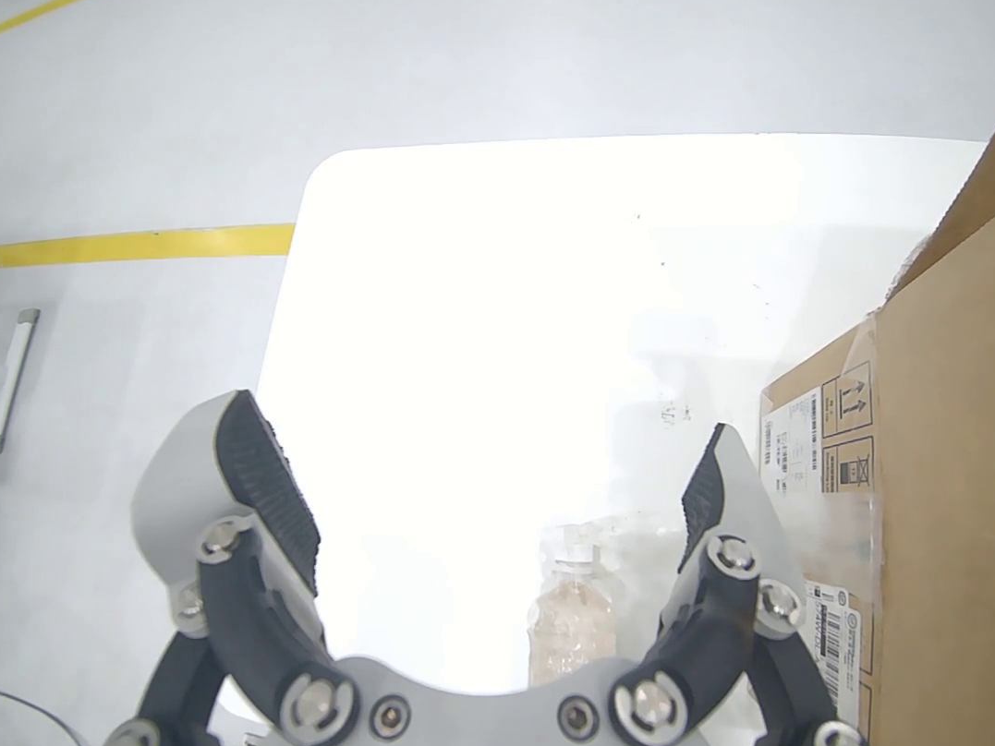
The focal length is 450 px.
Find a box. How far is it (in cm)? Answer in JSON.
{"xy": [967, 448], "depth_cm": 13.6}
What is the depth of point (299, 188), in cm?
130.3
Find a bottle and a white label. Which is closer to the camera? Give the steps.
Bottle: at (573, 624), depth ~ 32.1 cm
White label: at (790, 444), depth ~ 27.2 cm
Depths: 27.2 < 32.1
Closer to the camera: white label
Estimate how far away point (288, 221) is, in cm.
128.0
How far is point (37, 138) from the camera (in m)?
1.62
